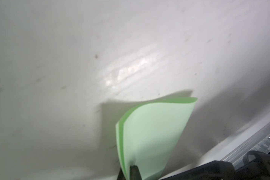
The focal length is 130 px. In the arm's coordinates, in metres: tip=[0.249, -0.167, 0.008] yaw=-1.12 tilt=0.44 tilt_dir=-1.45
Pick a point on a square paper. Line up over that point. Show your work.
Square paper: at (156, 132)
Where the gripper would land: (128, 165)
Error right in the picture: about 0.021 m
Error up in the picture: about 0.027 m
Picture right, in the arm's axes = (cos(yaw), sin(yaw)) = (cos(-1.12), sin(-1.12)) = (0.436, -0.900)
Picture up, in the arm's axes = (-sin(yaw), cos(yaw)) = (0.900, 0.436)
Move = error right * picture right + error up * picture up = 0.021 * (0.436, -0.900) + 0.027 * (0.900, 0.436) = (0.033, -0.007) m
Goal = tip + move = (0.249, -0.167) + (0.033, -0.007) = (0.282, -0.174) m
Length of the move = sqrt(0.033^2 + (-0.007)^2) = 0.034 m
Already lined up (within 0.02 m)? 0.034 >= 0.02, so no
